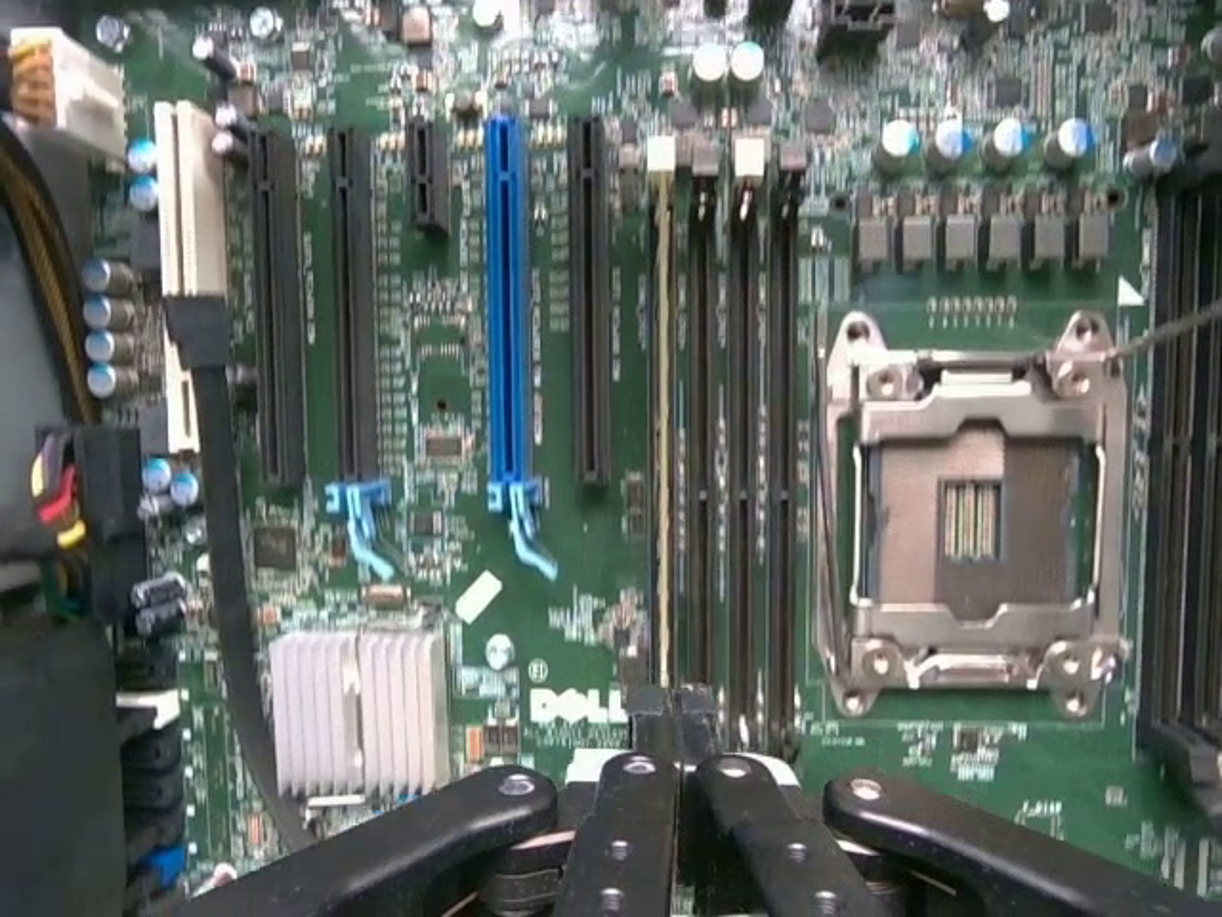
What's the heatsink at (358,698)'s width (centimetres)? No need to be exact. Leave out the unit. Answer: 5
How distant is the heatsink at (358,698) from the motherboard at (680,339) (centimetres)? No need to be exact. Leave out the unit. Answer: 13
